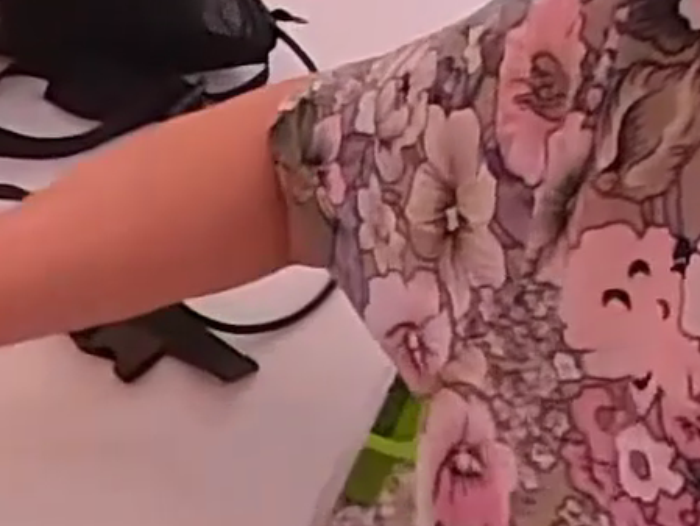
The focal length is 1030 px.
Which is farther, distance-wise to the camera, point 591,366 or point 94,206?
point 94,206

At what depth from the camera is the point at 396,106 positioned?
34.9cm

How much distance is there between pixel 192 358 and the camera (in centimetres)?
51.0

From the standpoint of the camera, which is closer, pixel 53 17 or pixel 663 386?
pixel 663 386

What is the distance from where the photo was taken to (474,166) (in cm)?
31.7

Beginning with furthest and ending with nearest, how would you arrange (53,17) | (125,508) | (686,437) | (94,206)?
(53,17) → (125,508) → (94,206) → (686,437)

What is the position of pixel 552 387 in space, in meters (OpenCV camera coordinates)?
(0.053, 0.033, 0.279)

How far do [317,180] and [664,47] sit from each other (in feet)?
0.49

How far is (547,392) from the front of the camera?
0.28 metres

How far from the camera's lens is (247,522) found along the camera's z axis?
485 mm

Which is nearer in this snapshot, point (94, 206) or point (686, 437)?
point (686, 437)

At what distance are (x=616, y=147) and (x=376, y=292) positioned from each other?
11.6 centimetres

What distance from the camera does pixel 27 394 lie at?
1.591ft

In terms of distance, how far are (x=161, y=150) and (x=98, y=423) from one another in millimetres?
155

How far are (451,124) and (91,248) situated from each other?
15.4 cm

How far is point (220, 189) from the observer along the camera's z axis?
407mm

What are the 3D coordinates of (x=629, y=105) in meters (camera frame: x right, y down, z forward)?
(0.068, -0.039, 0.263)

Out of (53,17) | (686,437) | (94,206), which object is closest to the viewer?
(686,437)

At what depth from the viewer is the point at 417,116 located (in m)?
0.34

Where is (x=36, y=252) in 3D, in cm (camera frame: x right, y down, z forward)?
(-12.0, -0.4, 38.7)

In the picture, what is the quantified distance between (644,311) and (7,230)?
0.776 ft

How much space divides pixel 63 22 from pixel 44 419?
0.28m

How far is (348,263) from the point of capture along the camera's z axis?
366 millimetres
